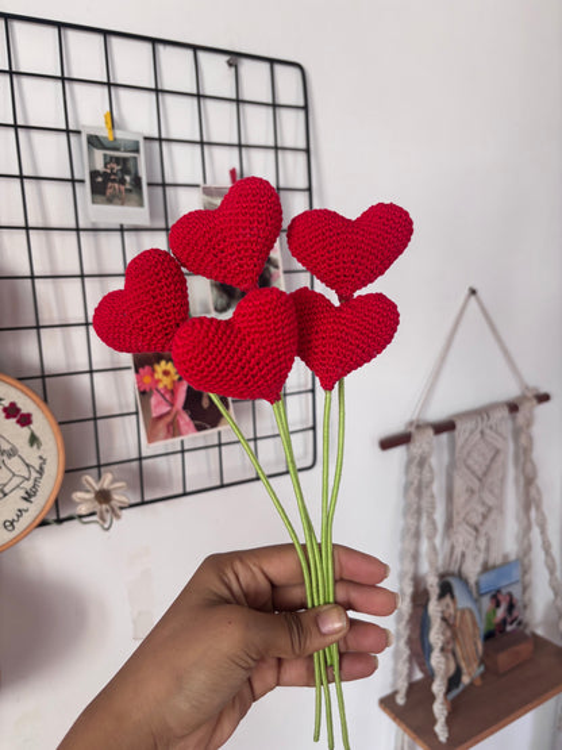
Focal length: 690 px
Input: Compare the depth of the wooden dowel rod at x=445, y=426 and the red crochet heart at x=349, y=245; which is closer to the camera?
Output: red crochet heart
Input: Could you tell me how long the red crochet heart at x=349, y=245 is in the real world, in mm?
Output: 76
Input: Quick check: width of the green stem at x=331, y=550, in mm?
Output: 4
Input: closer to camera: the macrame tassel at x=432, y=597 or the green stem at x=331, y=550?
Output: green stem
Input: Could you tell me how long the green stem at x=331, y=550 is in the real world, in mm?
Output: 248
